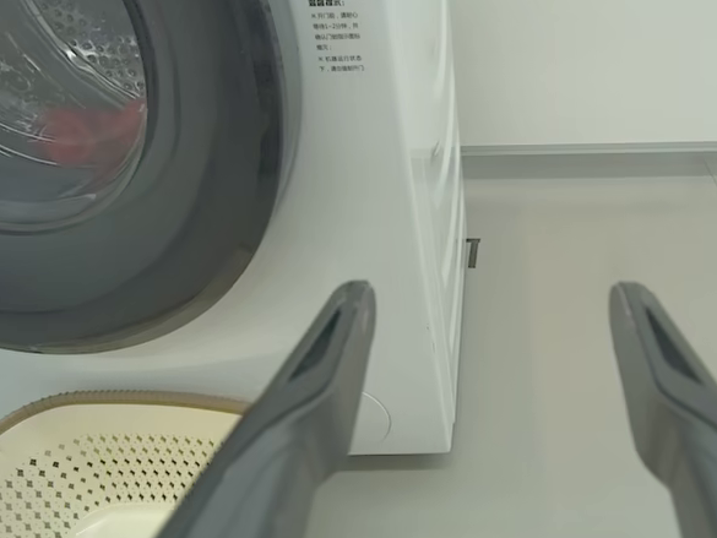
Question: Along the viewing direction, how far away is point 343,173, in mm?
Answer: 400mm

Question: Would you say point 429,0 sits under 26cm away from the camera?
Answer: no

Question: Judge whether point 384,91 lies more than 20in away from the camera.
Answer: no

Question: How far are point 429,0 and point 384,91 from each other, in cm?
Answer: 16.0cm

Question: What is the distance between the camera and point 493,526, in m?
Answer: 0.531m

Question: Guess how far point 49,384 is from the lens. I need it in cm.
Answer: 57.8cm

